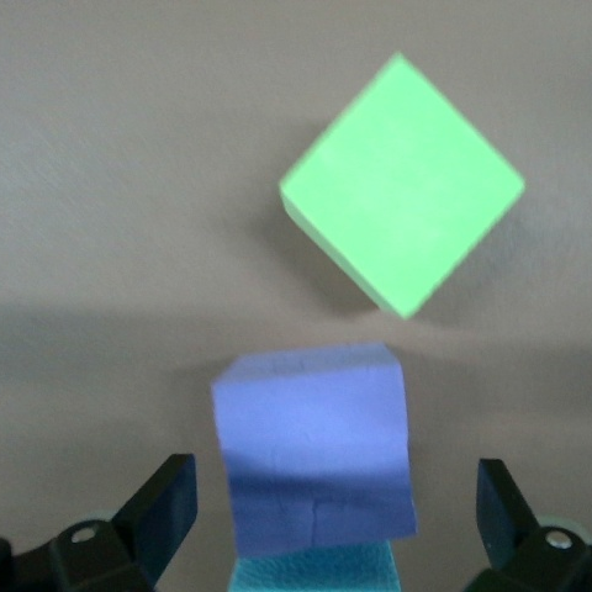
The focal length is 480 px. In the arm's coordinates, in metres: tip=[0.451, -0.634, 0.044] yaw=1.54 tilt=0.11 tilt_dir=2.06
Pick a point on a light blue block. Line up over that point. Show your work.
Light blue block: at (316, 575)
Spot straight below the gripper: (337, 482)
Error right in the picture ≈ -0.007 m
Error up in the picture ≈ -0.017 m
Picture right, in the arm's axes = (cos(yaw), sin(yaw)) = (cos(1.54), sin(1.54)) = (0.031, 1.000)
Picture up, in the arm's axes = (-sin(yaw), cos(yaw)) = (-1.000, 0.031)
Move = error right × picture right + error up × picture up = -0.007 × (0.031, 1.000) + (-0.017) × (-1.000, 0.031) = (0.017, -0.008) m
Goal = tip + move = (0.451, -0.634) + (0.017, -0.008) = (0.468, -0.642) m
Distance to move = √(0.017² + (-0.008)²) = 0.019 m
Lined up already (within 0.02 m)? 0.019 < 0.02, so yes
